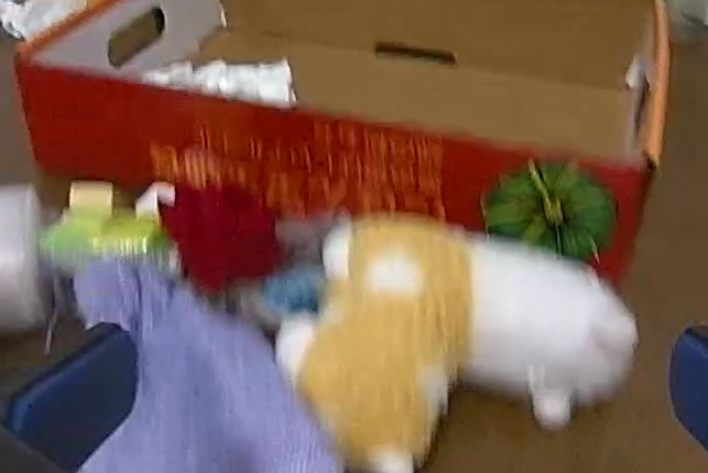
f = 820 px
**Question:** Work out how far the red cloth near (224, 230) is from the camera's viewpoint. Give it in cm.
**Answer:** I'd say 32.6 cm.

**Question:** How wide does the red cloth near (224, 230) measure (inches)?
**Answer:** Looks like 1.7 in.

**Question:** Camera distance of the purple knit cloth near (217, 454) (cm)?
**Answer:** Roughly 23.7 cm.

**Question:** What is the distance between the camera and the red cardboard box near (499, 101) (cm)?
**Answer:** About 53.2 cm.

